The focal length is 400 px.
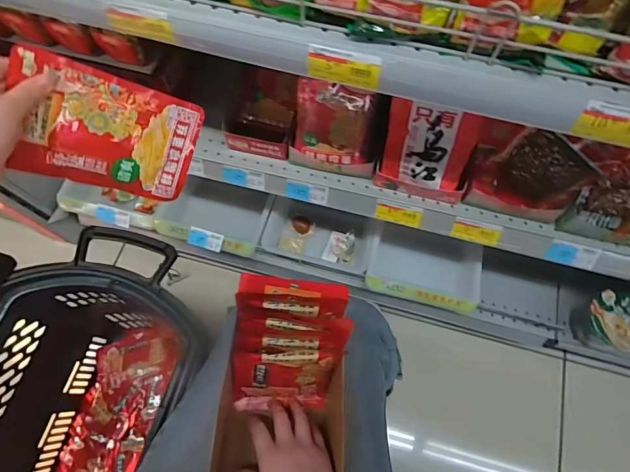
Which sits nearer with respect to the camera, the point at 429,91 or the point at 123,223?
the point at 429,91

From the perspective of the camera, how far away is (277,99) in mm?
733

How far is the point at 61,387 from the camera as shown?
0.82 meters

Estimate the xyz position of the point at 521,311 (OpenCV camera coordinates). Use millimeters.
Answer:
(473, 173, 894)

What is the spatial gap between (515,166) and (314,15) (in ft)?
1.31

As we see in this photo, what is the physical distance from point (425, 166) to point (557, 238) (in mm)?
262

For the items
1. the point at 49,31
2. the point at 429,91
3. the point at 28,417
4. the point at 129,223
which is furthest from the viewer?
the point at 129,223

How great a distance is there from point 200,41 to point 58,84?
0.554 feet

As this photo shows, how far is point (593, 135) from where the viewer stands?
0.42 meters

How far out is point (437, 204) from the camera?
2.249 ft

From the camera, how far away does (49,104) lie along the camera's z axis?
13.89 inches

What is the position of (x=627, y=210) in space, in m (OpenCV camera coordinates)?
(0.499, -0.040, 0.621)

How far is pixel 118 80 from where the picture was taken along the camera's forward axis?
14.66 inches

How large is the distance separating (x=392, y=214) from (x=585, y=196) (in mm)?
307

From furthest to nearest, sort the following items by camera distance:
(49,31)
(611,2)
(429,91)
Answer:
1. (49,31)
2. (429,91)
3. (611,2)

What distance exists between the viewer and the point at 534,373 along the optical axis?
1020mm

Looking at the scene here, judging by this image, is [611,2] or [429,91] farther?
[429,91]

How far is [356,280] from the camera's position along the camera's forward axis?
0.90m

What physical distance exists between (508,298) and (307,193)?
53.3cm

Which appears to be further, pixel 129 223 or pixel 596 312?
pixel 129 223

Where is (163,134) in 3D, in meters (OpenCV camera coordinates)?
(-0.155, -0.105, 0.410)

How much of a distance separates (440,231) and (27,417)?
84.7 cm

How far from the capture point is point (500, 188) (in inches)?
25.83
